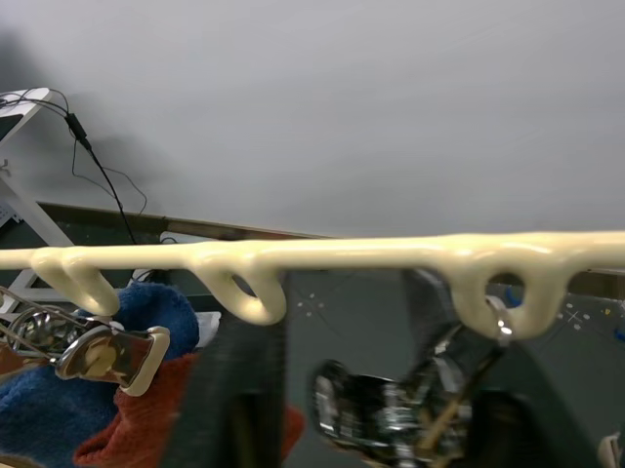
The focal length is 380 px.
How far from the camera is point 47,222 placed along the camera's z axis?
106.2 cm

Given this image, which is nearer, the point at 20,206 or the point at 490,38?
the point at 490,38

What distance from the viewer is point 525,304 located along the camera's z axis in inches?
2.95

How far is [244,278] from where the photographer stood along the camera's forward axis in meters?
0.06

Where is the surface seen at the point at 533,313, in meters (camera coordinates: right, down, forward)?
(0.043, 0.016, 0.074)

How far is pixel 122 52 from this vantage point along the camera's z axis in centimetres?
81.5

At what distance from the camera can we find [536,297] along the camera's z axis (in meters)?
0.07

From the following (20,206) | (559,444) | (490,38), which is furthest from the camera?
(20,206)

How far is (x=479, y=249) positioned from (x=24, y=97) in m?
1.16

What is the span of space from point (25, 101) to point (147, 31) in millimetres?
387

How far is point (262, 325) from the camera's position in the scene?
0.07 meters

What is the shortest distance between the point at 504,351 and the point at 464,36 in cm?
66.3

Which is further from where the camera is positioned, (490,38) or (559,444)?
(490,38)

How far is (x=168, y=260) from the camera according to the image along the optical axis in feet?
0.22

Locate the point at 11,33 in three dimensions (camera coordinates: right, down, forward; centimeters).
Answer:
(-70.4, -46.6, 87.0)

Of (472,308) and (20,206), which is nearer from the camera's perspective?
(472,308)

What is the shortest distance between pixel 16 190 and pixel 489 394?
120.2 centimetres

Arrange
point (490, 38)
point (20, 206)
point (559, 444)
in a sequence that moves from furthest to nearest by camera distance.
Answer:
point (20, 206) → point (490, 38) → point (559, 444)

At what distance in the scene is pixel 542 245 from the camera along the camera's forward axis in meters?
0.07

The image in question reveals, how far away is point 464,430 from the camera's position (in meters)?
0.07

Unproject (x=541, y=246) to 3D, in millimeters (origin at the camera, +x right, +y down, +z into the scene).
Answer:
(42, 2, 70)

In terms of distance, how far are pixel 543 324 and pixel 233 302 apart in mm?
62
